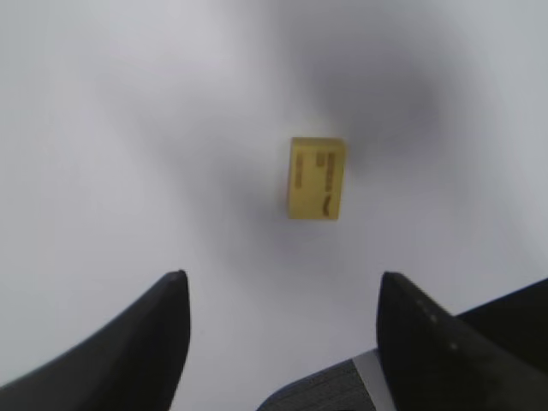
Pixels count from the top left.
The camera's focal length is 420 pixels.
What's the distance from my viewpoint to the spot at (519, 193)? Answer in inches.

7.3 inches or so.

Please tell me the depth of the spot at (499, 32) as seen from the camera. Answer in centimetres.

I'd estimate 15.9 centimetres.

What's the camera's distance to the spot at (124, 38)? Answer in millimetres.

155 millimetres.

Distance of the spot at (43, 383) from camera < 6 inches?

yes

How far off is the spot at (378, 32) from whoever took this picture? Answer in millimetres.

The camera is 157 millimetres from the spot at (378, 32).

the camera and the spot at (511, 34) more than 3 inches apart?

yes

